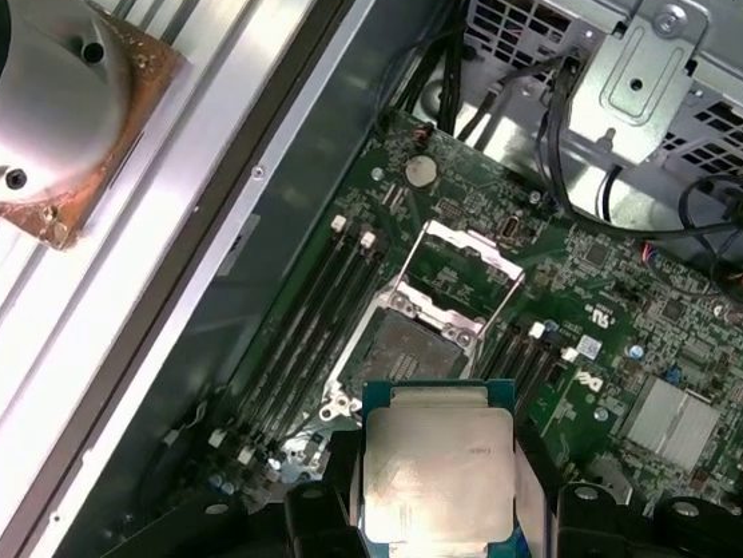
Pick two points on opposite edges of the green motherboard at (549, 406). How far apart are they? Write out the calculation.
Physical size ≈ 30.0 cm
Opposite edges: (293, 268), (722, 499)
Size in pixels = √((722 − 293)² + (499 − 268)²) = 487 px
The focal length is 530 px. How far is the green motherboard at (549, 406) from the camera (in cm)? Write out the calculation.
Distance from the camera = focal length × physical size ÷ size in pixels = 530 × 30.0 ÷ 487 = 32.6 cm
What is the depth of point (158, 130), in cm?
36.3
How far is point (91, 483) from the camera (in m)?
0.18
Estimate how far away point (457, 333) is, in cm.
32.4
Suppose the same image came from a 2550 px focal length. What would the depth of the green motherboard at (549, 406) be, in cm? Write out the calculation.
Distance from the camera = focal length × physical size ÷ size in pixels = 2550 × 30.0 ÷ 487 = 157.1 cm
